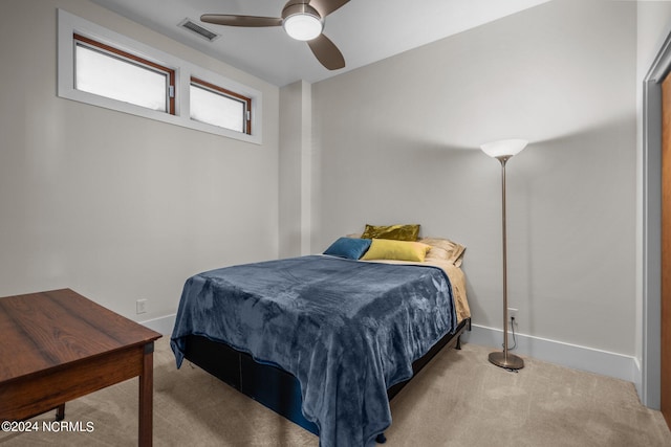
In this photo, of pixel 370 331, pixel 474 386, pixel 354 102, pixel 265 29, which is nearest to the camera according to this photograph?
pixel 370 331

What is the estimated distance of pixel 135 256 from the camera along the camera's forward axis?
286cm

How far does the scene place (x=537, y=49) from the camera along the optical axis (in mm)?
2551

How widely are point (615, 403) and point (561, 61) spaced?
2420mm

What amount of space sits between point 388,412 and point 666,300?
5.61 feet

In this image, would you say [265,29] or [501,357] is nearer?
[501,357]

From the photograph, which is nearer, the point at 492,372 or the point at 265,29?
the point at 492,372

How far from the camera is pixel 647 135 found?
6.20ft

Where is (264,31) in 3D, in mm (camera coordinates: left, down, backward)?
(674, -1828, -2992)

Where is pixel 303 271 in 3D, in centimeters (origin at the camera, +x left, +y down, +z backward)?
(23, 35, -228)

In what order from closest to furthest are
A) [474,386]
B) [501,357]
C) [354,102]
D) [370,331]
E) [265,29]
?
[370,331] → [474,386] → [501,357] → [265,29] → [354,102]

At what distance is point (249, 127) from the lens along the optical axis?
13.0 ft

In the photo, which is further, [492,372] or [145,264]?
[145,264]

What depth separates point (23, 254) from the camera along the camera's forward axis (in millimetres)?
2266

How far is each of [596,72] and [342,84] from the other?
2.44m

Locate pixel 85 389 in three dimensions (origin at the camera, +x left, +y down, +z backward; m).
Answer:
(0.78, 0.52, -0.97)

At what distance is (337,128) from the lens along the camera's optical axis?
384 cm

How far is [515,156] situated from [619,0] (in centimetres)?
120

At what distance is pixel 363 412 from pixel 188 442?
36.5 inches

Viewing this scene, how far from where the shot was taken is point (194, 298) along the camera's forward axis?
81.0 inches

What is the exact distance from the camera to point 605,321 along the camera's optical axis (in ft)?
7.54

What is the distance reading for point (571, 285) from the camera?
2.41 m

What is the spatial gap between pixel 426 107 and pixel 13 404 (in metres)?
3.36
